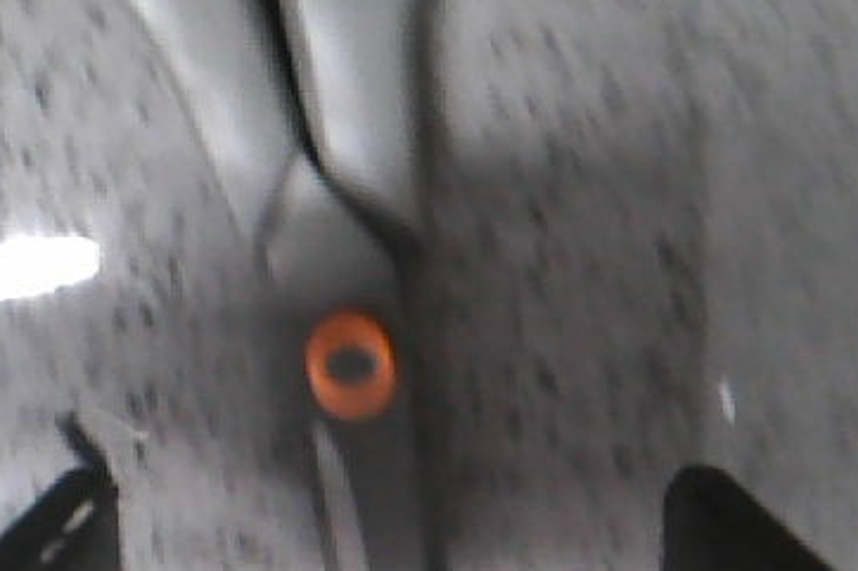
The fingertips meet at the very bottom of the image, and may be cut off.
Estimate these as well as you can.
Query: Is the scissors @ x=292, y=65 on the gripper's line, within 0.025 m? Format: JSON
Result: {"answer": false}
